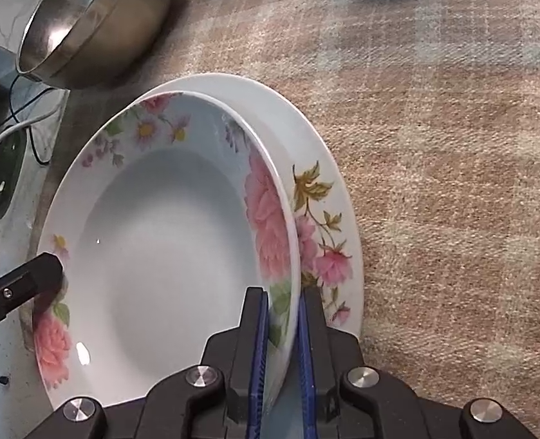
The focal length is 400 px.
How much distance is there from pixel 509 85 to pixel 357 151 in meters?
0.069

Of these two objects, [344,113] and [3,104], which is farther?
[3,104]

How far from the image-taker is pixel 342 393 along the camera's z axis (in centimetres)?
7.7

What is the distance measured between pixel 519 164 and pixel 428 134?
0.038m

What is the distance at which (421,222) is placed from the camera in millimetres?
140

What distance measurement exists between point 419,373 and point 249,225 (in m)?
0.085

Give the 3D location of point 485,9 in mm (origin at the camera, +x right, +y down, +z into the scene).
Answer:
(93, -89, 136)

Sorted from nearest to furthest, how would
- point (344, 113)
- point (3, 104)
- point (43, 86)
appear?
point (344, 113), point (43, 86), point (3, 104)

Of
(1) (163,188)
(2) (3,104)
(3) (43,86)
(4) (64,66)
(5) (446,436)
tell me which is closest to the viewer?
(5) (446,436)

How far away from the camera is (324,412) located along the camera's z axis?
7.3cm

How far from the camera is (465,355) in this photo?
0.398 ft

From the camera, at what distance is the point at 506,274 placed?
11.9 cm

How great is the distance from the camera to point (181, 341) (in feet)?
0.566

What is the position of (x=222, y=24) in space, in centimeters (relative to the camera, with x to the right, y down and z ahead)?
(-3.0, -11.9, 22.2)

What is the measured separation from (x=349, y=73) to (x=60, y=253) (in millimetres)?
189

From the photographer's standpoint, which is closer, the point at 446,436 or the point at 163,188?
the point at 446,436

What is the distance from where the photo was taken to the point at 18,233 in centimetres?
40.0

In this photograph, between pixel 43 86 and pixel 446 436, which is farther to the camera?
pixel 43 86

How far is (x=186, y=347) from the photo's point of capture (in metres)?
0.169

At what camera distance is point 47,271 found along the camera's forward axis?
0.660 feet

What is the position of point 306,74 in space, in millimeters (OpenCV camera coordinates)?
(17, -70, 183)

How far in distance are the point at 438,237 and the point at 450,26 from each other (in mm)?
91

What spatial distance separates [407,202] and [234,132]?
0.232 ft
